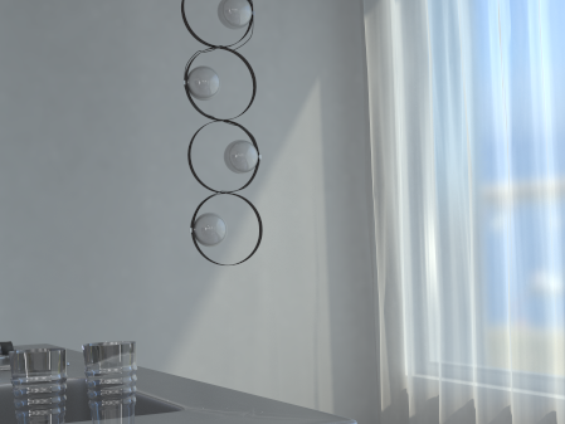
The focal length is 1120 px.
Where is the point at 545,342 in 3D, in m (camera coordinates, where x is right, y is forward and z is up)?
(1.13, 4.69, -0.56)

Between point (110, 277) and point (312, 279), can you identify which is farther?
point (312, 279)

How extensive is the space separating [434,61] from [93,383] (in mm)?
4136

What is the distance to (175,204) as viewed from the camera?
5.88 metres

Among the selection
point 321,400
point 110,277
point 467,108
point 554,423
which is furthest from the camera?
point 321,400

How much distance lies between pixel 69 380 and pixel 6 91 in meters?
3.47

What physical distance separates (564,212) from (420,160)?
1.28 metres

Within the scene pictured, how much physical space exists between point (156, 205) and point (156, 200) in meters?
0.03

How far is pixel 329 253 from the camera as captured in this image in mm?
6197

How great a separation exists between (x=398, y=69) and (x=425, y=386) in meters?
1.63

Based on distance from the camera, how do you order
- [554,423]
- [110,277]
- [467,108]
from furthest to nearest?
[110,277]
[467,108]
[554,423]

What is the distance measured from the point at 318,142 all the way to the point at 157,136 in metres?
0.91

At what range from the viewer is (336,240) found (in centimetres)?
622

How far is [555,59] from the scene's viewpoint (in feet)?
14.9

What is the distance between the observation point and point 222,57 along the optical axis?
6.03 meters

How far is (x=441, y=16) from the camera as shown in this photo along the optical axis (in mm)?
5397

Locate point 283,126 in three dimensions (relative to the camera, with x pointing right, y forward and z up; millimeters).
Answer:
(11, 6139, 463)

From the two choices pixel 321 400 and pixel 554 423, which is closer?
pixel 554 423

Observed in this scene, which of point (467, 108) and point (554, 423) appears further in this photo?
point (467, 108)

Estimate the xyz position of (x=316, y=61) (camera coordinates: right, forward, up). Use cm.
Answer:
(19, 624, 83)

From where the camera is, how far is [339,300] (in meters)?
6.21

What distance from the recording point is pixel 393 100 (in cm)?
591

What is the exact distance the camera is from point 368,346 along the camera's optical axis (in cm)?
626
